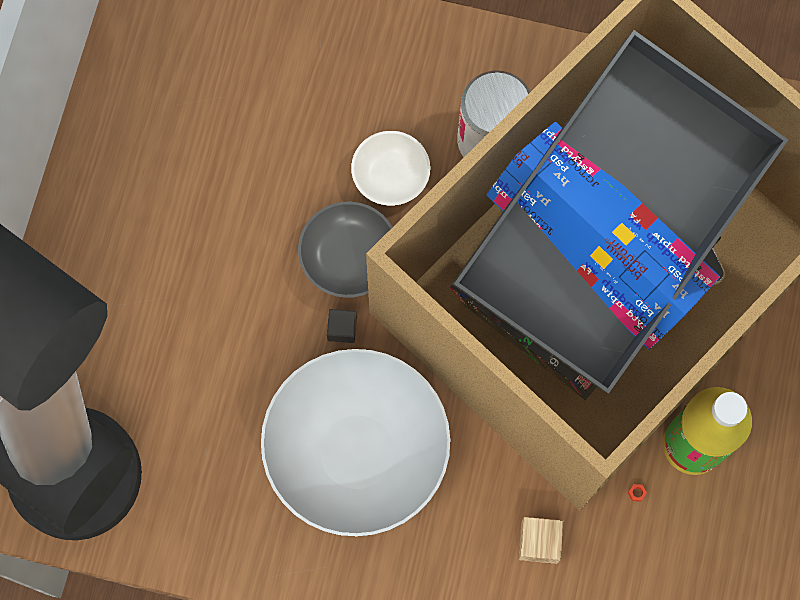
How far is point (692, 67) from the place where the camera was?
1.643 metres

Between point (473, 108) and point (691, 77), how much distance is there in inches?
9.95

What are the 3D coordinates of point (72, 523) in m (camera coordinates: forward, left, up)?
(1.535, 0.310, -0.211)

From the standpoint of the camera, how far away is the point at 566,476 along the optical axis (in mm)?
1574

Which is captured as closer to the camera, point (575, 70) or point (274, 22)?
point (575, 70)

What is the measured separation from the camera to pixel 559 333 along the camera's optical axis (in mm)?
1535

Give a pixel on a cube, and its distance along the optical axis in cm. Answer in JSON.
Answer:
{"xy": [341, 326], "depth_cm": 167.9}

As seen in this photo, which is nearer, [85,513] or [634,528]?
[85,513]

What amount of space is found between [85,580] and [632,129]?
3.864 feet

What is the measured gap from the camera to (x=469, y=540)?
1650 mm

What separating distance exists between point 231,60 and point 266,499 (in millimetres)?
486

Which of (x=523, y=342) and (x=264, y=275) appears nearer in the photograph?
(x=523, y=342)

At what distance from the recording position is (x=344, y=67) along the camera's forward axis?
70.21 inches

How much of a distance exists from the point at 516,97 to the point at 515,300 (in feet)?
0.791

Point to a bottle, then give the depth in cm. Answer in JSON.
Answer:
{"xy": [707, 430], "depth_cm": 152.2}

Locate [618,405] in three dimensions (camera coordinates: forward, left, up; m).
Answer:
(1.684, -0.227, -0.109)

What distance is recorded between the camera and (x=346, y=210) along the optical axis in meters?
1.725

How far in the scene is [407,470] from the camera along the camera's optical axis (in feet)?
5.440

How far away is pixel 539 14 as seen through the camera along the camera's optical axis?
2551mm
